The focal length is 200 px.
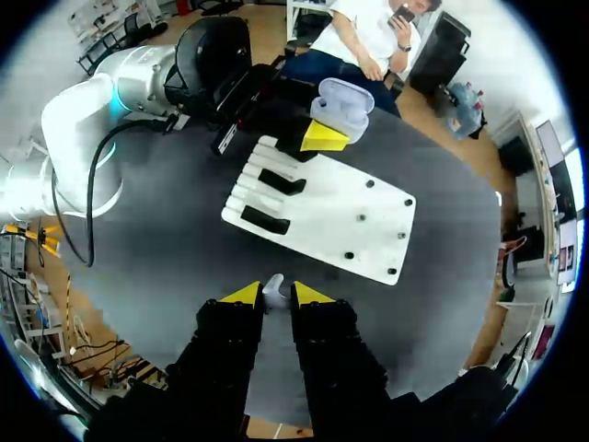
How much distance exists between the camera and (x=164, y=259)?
27.3cm

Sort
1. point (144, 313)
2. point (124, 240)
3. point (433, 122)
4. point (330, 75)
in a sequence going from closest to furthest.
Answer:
point (144, 313), point (124, 240), point (330, 75), point (433, 122)

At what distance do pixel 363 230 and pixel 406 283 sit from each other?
0.407ft

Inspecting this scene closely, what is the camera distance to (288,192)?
277 millimetres

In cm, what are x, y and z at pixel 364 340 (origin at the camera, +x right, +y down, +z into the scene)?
(13.1, 20.3, 24.7)

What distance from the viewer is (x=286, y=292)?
266 mm

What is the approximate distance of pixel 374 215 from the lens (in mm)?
286

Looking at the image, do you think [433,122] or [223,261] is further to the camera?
[433,122]

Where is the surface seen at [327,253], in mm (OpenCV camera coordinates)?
(63, 56, 274)

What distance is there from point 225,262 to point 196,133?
24.6cm

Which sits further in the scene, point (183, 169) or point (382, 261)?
point (183, 169)

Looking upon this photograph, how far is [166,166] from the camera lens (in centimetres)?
31.0

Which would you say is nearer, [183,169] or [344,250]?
[344,250]

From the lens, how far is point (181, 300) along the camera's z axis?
0.260 metres

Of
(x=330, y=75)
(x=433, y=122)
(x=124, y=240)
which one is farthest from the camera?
(x=433, y=122)

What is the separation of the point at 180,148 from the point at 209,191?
0.379 ft

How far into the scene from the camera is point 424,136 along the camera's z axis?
334 mm

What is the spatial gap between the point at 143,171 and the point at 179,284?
230mm

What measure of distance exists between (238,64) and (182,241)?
261mm

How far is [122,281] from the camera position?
0.260m

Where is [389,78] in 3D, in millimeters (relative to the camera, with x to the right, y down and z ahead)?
(1062, -1365, 1383)

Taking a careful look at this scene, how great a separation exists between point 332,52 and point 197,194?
0.896m

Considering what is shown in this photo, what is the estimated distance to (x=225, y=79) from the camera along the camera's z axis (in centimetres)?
13.0
